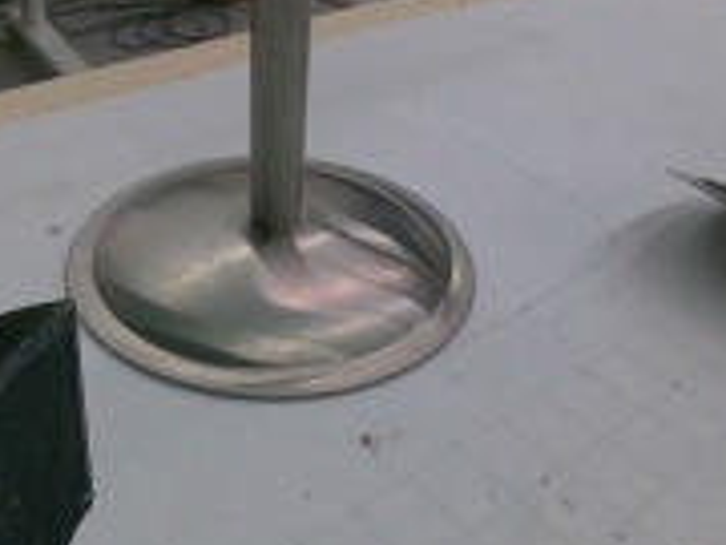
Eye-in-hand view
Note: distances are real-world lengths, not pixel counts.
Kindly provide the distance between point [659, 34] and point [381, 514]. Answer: about 42 cm
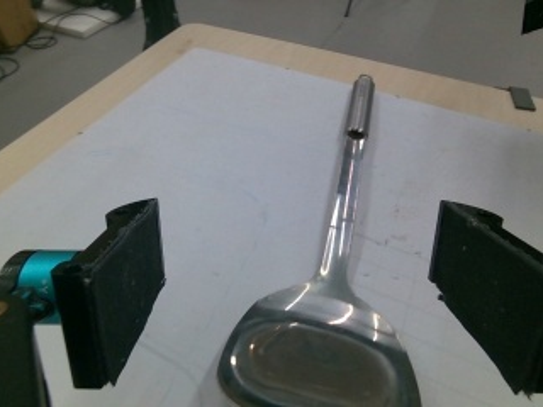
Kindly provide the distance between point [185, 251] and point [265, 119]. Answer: about 16 cm
